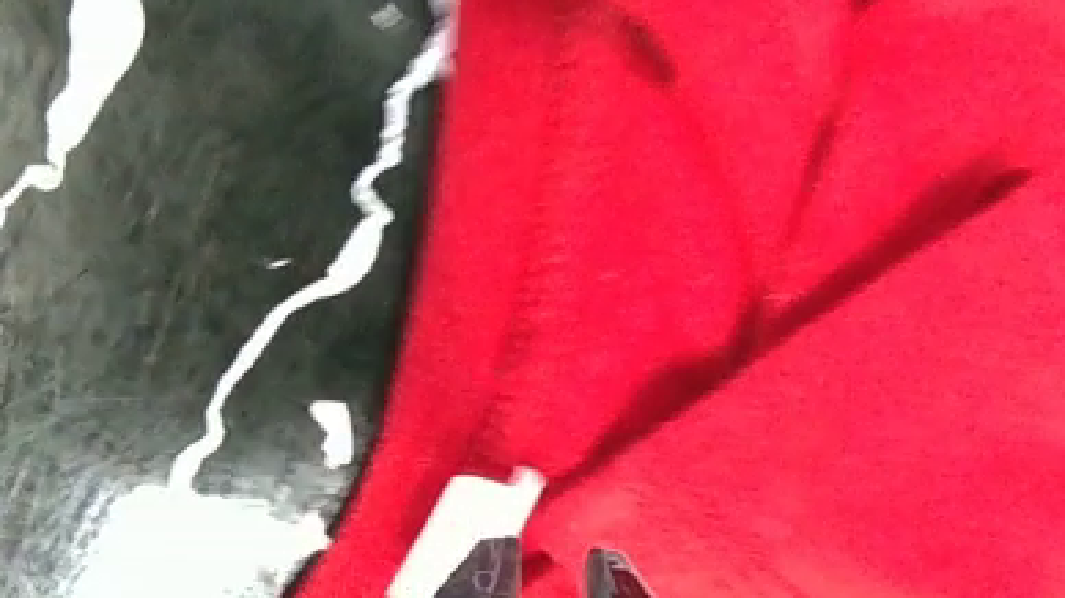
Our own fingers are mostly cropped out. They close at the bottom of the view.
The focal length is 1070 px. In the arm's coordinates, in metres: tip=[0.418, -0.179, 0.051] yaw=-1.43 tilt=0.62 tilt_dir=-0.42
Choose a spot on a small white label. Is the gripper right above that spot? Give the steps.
Small white label: pixel (478, 508)
Where the gripper would land: (485, 497)
Gap right in the picture ~ -0.001 m
Gap up in the picture ~ -0.002 m
Picture right, in the arm's axes = (cos(yaw), sin(yaw)) = (cos(-1.43), sin(-1.43)) = (0.140, -0.990)
Picture up, in the arm's axes = (-sin(yaw), cos(yaw)) = (0.990, 0.140)
Move = gap right * picture right + gap up * picture up = -0.001 * (0.140, -0.990) + (-0.002) * (0.990, 0.140) = (-0.002, 0.001) m
Goal = tip + move = (0.418, -0.179) + (-0.002, 0.001) = (0.416, -0.178) m
Distance to move = sqrt((-0.002)**2 + 0.001**2) = 0.002 m
Lined up (within 0.02 m)? 0.002 < 0.02, so yes
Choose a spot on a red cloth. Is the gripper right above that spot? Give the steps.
Red cloth: pixel (934, 234)
Where the gripper would land: (485, 497)
Gap right in the picture ~ 0.083 m
Gap up in the picture ~ 0.040 m
Picture right, in the arm's axes = (cos(yaw), sin(yaw)) = (cos(-1.43), sin(-1.43)) = (0.140, -0.990)
Picture up, in the arm's axes = (-sin(yaw), cos(yaw)) = (0.990, 0.140)
Move = gap right * picture right + gap up * picture up = 0.083 * (0.140, -0.990) + 0.040 * (0.990, 0.140) = (0.051, -0.077) m
Goal = tip + move = (0.418, -0.179) + (0.051, -0.077) = (0.469, -0.256) m
Distance to move = sqrt(0.051**2 + (-0.077)**2) = 0.092 m
Lined up (within 0.02 m)? 0.092 >= 0.02, so no
